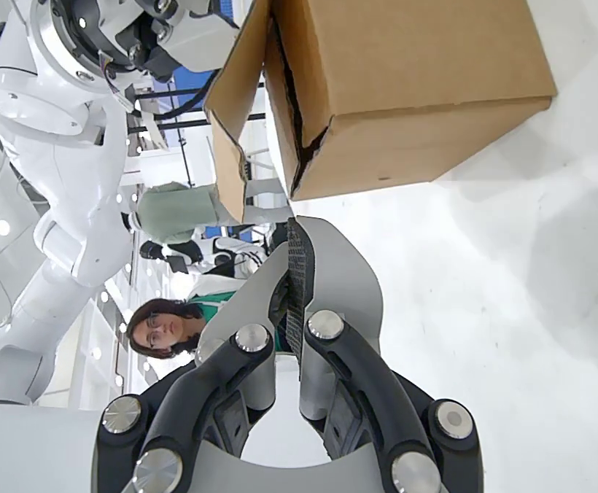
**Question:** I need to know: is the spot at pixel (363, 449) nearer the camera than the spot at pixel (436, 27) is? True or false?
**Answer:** true

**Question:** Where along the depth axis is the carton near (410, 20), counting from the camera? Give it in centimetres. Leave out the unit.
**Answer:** 10.6

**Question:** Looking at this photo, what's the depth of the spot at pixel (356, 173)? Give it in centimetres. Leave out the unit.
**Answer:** 14.4

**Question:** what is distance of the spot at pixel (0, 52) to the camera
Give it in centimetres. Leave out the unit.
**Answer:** 24.3

